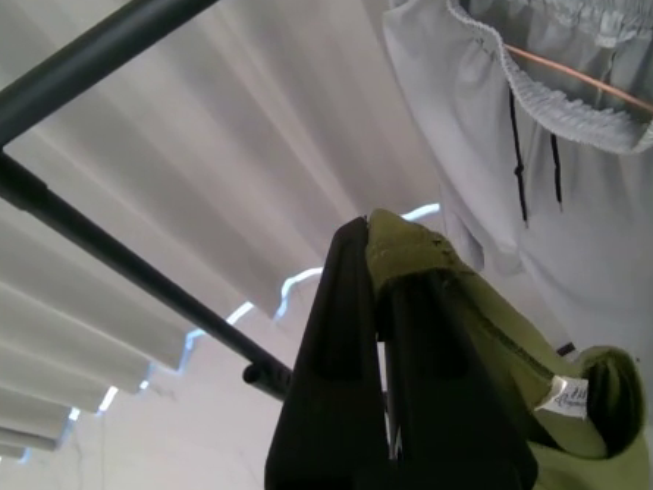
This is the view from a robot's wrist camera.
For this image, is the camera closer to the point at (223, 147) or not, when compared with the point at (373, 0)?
Nope
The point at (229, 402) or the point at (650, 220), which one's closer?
The point at (650, 220), I think.
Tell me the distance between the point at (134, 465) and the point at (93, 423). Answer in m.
Straight line: 0.28 m.
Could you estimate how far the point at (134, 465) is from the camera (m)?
The point at (134, 465) sits about 1.48 m away.
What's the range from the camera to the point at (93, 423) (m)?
The depth is 1.64 m.
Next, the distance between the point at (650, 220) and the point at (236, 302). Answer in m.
I'd say 1.21 m.
